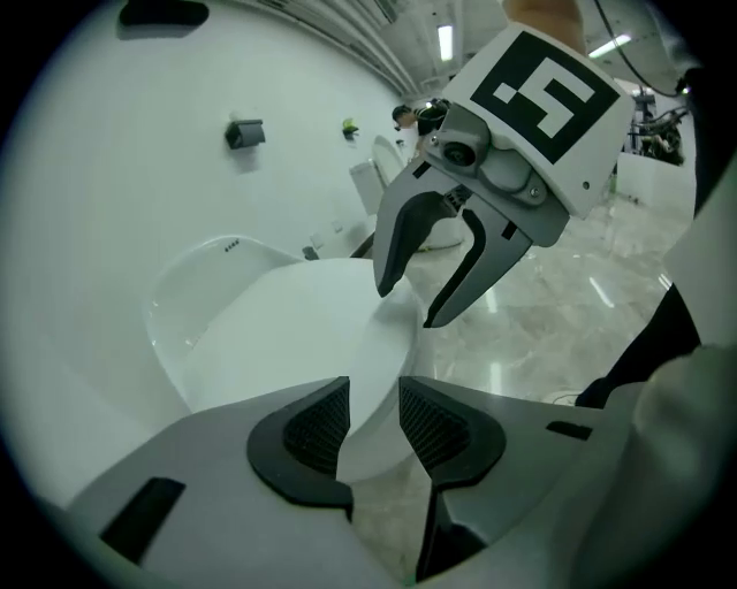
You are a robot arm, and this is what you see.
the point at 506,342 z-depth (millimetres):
513
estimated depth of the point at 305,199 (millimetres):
985
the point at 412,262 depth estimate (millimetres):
1135
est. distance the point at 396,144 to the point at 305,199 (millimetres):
2672
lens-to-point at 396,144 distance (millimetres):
2487
